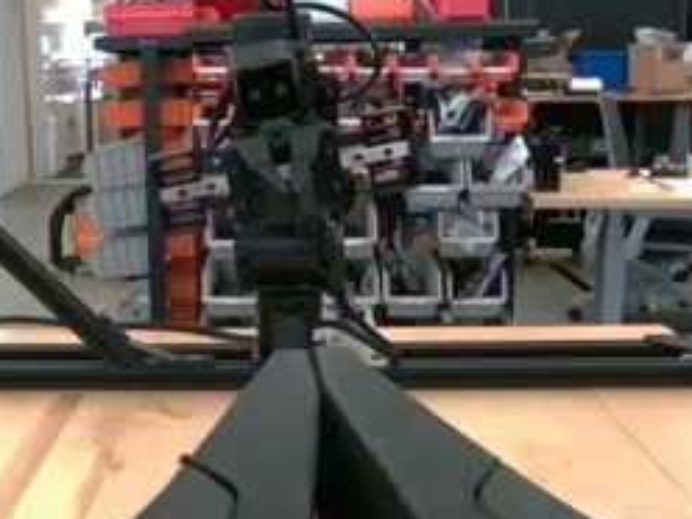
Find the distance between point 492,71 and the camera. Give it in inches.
around 88.6 inches
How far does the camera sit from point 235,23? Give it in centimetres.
around 63.9 centimetres
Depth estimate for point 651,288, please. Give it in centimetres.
around 356.3 centimetres
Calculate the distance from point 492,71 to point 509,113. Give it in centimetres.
around 11.2 centimetres
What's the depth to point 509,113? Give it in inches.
around 89.8 inches
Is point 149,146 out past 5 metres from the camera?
no
